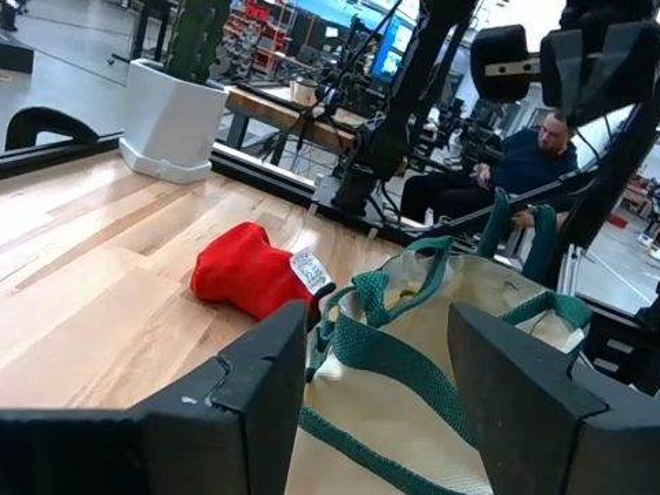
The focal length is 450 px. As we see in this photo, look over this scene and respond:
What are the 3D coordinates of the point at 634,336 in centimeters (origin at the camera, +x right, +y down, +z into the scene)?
(54.8, 16.0, 78.2)

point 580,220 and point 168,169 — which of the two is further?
point 580,220

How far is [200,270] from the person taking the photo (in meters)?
0.40

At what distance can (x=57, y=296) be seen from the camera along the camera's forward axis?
1.146 feet

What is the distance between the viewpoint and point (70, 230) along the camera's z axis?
0.44m

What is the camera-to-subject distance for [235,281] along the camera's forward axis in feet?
1.30

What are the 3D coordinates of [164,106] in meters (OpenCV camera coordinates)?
(-0.219, -0.186, 0.592)

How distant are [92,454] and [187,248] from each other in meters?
0.48

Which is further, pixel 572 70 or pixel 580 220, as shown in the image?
pixel 580 220

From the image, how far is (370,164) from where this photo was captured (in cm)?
72.1

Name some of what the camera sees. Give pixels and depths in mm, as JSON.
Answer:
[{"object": "table", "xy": [74, 296], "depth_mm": 357}]

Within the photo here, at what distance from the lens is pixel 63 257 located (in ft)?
1.30

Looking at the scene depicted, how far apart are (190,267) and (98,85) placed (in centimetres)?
432.4

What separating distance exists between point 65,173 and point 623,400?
0.61 meters

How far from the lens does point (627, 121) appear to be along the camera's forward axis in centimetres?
65.7

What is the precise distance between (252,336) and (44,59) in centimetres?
505.8

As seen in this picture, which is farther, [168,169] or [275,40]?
[275,40]

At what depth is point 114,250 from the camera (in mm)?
436
